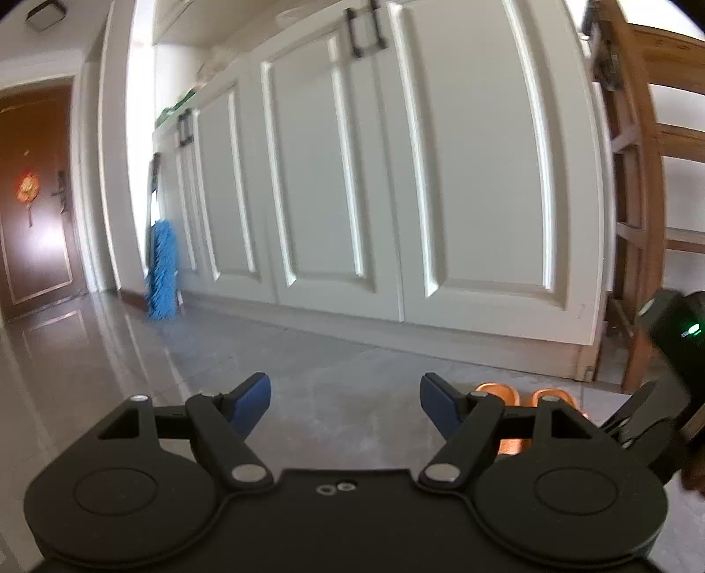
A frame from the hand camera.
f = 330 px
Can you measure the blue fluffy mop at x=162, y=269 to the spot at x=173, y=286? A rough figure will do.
10 cm
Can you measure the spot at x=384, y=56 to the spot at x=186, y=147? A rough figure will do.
85 cm
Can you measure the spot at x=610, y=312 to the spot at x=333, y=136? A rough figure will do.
79 cm
